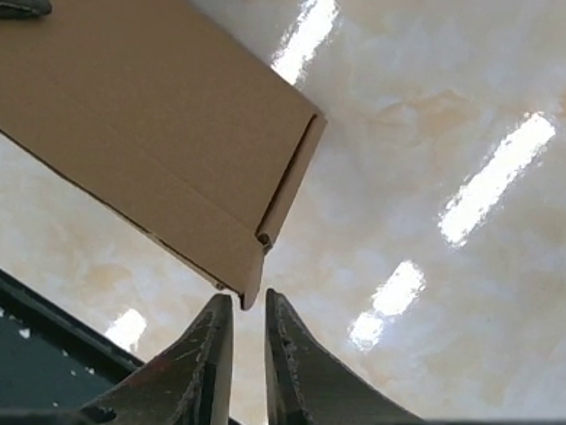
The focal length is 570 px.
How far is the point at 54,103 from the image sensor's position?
14.4 centimetres

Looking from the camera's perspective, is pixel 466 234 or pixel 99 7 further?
pixel 466 234

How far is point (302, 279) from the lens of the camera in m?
0.254

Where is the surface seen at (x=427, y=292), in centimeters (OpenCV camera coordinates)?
(6.2, 3.5, 24.8)

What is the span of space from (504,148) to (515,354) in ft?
0.306

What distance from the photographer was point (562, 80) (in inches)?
8.37

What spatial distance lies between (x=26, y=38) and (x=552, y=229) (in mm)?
202

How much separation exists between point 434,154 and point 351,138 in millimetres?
33

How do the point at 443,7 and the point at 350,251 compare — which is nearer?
the point at 443,7

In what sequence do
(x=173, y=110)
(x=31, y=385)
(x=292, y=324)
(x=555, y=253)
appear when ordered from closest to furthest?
(x=292, y=324) → (x=173, y=110) → (x=555, y=253) → (x=31, y=385)

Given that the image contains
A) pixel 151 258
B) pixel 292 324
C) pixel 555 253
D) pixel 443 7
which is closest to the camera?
pixel 292 324

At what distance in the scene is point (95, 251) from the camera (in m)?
0.264

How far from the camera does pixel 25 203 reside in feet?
0.855

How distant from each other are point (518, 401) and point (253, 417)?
126 mm

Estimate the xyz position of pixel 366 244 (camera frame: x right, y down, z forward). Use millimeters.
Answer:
(35, 14, 244)

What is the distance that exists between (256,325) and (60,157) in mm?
151

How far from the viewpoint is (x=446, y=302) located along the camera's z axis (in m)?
0.248

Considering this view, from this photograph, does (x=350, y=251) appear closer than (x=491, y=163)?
No

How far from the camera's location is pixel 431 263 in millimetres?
243

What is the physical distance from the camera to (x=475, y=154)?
226mm

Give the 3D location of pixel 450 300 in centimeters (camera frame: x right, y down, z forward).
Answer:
(7.2, 3.8, 24.8)

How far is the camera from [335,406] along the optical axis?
77mm

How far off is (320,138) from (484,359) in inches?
4.85
